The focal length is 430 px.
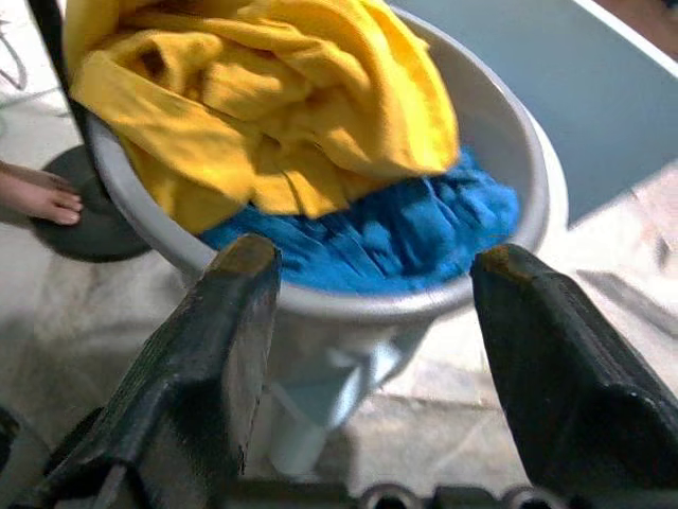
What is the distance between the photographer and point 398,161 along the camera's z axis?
0.926ft

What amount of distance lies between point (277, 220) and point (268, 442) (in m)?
0.569

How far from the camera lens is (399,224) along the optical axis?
32.7 centimetres

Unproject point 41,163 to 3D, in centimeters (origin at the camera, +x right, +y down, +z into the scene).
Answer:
(-64.2, -19.3, 93.0)

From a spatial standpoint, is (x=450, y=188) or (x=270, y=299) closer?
(x=270, y=299)

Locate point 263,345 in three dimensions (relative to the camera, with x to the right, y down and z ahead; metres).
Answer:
(-0.015, 0.018, 0.085)

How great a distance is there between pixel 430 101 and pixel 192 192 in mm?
179

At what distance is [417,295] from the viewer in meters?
0.230

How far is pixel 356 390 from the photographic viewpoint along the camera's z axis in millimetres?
533

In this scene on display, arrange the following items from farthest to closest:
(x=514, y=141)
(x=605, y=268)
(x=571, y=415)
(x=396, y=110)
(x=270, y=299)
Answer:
(x=605, y=268), (x=514, y=141), (x=396, y=110), (x=270, y=299), (x=571, y=415)

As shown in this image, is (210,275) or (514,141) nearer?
(210,275)

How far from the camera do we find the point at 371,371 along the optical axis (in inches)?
21.50

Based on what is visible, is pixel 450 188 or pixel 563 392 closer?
pixel 563 392

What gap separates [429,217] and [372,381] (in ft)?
0.972

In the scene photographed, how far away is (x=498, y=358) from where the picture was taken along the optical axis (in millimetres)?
91

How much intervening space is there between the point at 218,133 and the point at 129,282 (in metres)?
0.677

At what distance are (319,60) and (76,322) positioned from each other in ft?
2.384

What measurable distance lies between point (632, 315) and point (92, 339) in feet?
3.840

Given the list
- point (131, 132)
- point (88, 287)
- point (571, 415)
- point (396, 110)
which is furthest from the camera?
point (88, 287)

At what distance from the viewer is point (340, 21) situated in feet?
0.859

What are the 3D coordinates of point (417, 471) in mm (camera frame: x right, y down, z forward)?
(140, 385, 760)

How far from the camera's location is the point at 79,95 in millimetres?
247

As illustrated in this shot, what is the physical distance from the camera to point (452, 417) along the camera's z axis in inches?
32.43
